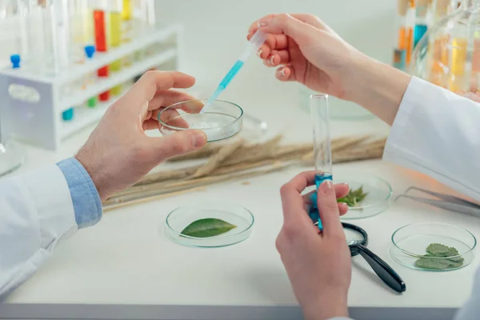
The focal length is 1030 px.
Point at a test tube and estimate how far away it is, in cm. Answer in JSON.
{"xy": [321, 146], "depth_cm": 101.6}
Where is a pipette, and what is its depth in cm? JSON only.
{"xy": [238, 66], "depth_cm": 113.1}
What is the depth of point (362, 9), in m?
1.445
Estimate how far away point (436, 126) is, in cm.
112.1
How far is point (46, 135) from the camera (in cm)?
128.6
